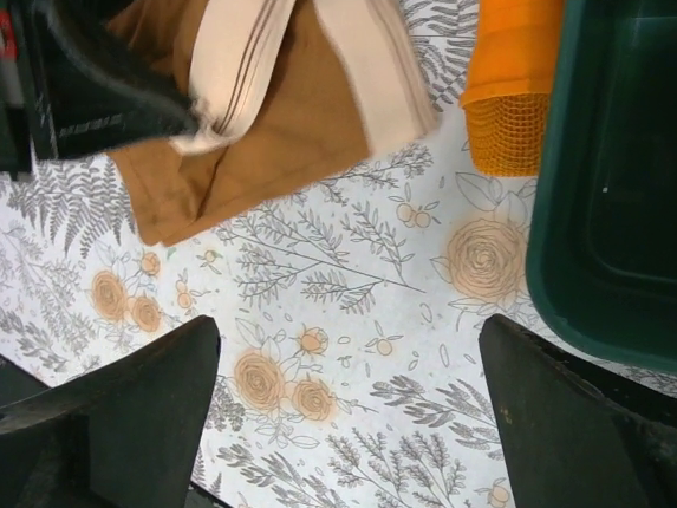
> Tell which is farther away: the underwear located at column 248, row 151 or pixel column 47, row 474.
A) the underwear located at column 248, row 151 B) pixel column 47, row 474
A
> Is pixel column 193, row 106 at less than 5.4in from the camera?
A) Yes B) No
B
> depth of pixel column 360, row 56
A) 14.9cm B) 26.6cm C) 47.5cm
B
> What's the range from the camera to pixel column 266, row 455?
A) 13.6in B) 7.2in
A
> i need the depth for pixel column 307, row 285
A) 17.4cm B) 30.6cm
B
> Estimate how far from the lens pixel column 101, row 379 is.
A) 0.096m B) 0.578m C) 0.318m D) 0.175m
A
